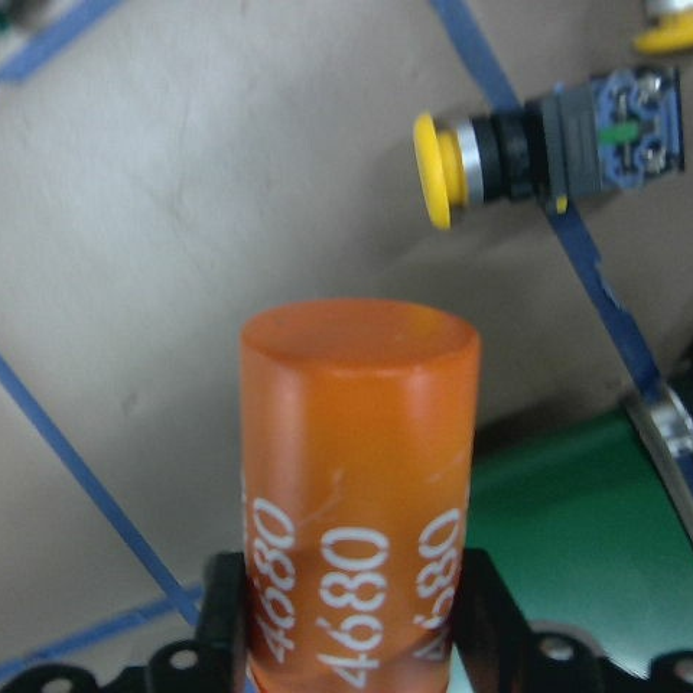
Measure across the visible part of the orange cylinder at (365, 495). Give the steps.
Actual span: about 4.2 cm
Edges: (243, 495), (468, 495)
Apparent span = 468 - 243 = 225 px
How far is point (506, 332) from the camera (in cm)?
26.0
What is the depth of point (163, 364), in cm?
29.0
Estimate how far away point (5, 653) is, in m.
0.370
